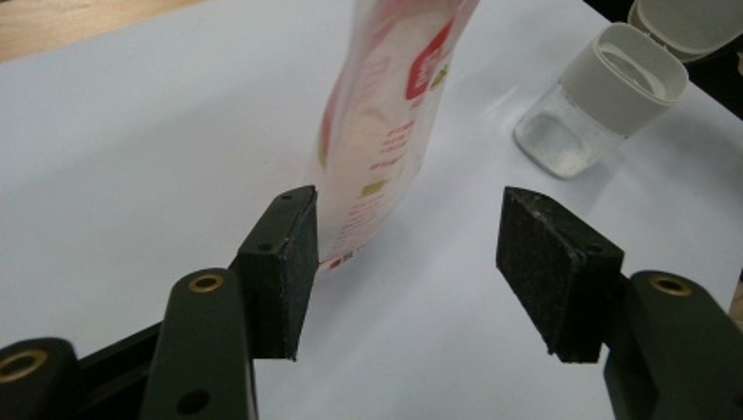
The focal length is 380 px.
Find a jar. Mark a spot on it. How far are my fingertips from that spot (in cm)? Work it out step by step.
Where the fingertips would meet: pixel (405, 216), depth: about 11.2 cm
Jar: pixel (605, 97), depth: about 27.1 cm
Forward = object depth - fingertip depth = 27.1 - 11.2 = 15.9 cm
Right of the fingertips: about 15.8 cm
Down from the fingertips: about -8.3 cm
Total distance = sqrt(forward^2 + right^2 + down^2) = sqrt(15.9^2 + 15.8^2 + (-8.3)^2) = 23.9 cm
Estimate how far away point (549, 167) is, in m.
0.34
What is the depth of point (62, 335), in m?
0.19
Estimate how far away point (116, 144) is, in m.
0.25
